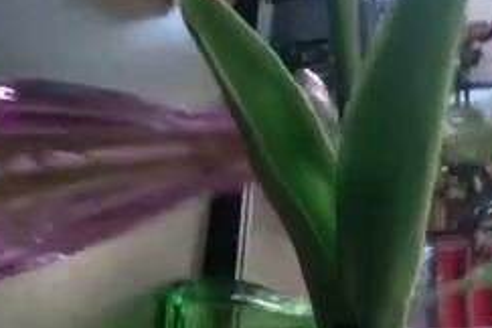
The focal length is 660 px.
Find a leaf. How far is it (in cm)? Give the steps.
Location: (393, 120)
Edges: (346, 117), (439, 134)
Apparent size = √((439 − 346)² + (134 − 117)²) = 95 px
True size ≈ 1.5 cm
Depth = focal length × true size ÷ apparent size = 660 × 1.5 ÷ 95 = 10.4 cm
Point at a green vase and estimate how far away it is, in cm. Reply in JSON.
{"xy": [235, 324], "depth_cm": 38.8}
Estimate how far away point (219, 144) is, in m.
0.182
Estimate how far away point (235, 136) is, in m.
0.181
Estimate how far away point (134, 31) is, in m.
0.383
